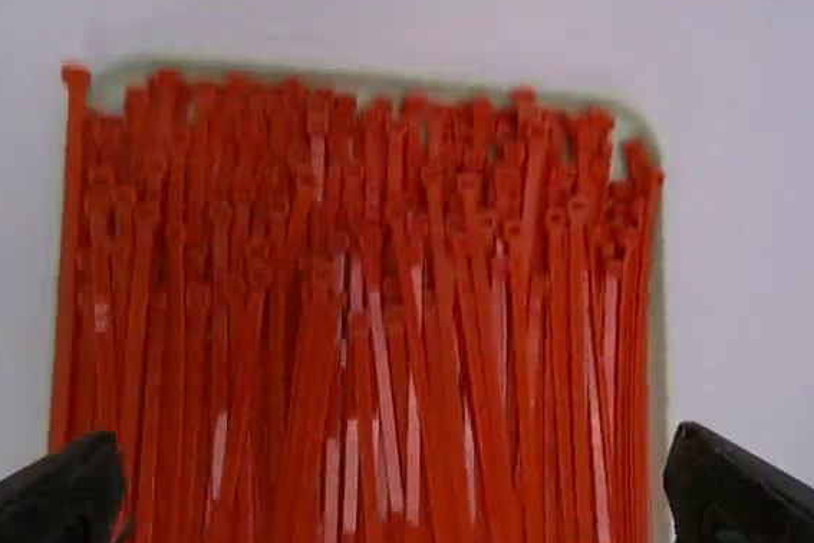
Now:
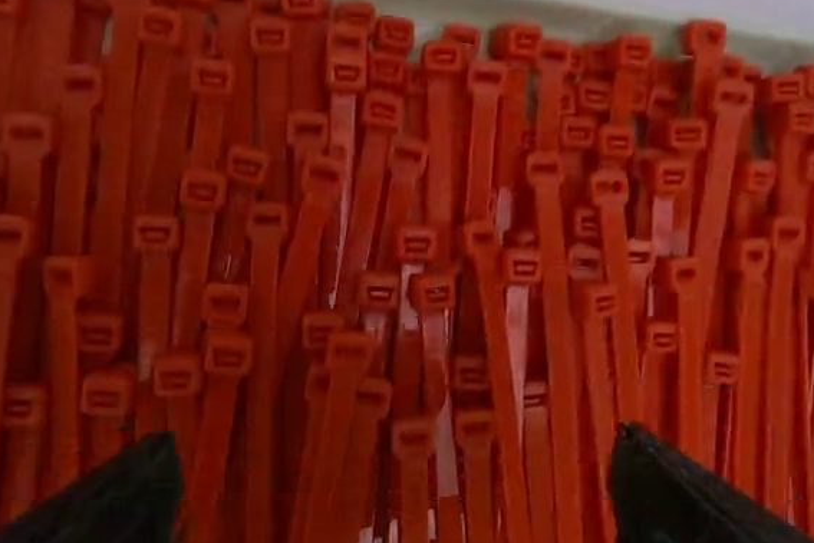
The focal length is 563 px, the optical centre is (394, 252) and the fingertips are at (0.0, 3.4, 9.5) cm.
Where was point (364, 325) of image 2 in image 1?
[332, 259]
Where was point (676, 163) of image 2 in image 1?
[508, 168]
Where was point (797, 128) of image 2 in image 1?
[586, 146]
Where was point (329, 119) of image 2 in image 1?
[310, 152]
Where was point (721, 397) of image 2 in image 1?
[543, 304]
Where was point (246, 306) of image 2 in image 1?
[268, 251]
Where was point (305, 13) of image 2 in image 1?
[295, 96]
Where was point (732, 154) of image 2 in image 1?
[541, 162]
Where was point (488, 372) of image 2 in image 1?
[401, 285]
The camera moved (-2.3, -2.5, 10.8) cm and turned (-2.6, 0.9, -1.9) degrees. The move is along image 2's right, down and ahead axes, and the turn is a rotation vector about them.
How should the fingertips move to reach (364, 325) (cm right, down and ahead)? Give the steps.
Same point in image 1: (332, 259)
Lens distortion: small
Without the rotation = (332, 259) rotated by (2.6, -0.9, 1.9) degrees = (323, 231)
Shift in y = 231 - 325 = -94 px
Pixels from centre = 231 - 252 = -21 px
Depth = (focal length * move down - pixels from centre * move ahead) / shift = (563 * (-2.5) - (-21) * 10.8) / (-94) = (-1407.5 - (-226.8)) / (-94) = -1180.7 / (-94) = 12.6 cm
Right of the camera = (x - centre x) * depth / focal length = (364 - 394) * 12.6 / 563 = -0.7 cm
Down from the camera = (y - centre y) * depth / focal length = (325 - 252) * 12.6 / 563 = 1.6 cm
Offset = (right, down, depth) - fingertips = (-0.7, 1.6, 12.6) - (0.0, 3.4, 9.5) = (-0.7, -1.8, 3.1) cm
Would the fingertips close on that exact spot? no
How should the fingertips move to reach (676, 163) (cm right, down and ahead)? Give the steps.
Same point in image 1: (508, 168)
Lens distortion: small
Without the rotation = (508, 168) rotated by (2.6, -0.9, 1.9) degrees = (503, 146)
Shift in x = 503 - 676 = -173 px
Pixels from centre = 503 - 394 = 109 px
Depth = (focal length * move right - pixels from centre * move ahead) / shift = (563 * (-2.3) - 109 * 10.8) / (-173) = (-1294.9 - 1177.2) / (-173) = -2472.1 / (-173) = 14.3 cm
Right of the camera = (x - centre x) * depth / focal length = (676 - 394) * 14.3 / 563 = 7.2 cm
Down from the camera = (y - centre y) * depth / focal length = (163 - 252) * 14.3 / 563 = -2.3 cm
Offset = (right, down, depth) - fingertips = (7.2, -2.3, 14.3) - (0.0, 3.4, 9.5) = (7.2, -5.7, 4.8) cm
Would the fingertips close on that exact spot? no
